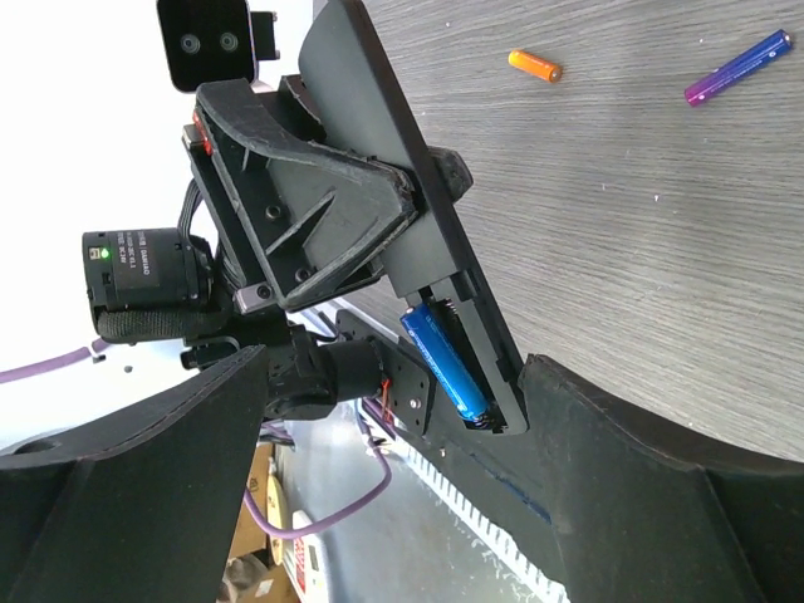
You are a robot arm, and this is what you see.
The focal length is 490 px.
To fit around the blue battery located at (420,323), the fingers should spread 1.0 centimeters.
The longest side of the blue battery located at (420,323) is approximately 4.5 centimeters.
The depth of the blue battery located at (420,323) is 16.3 centimeters.
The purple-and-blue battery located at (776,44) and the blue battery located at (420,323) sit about 19.9 centimeters from each other.
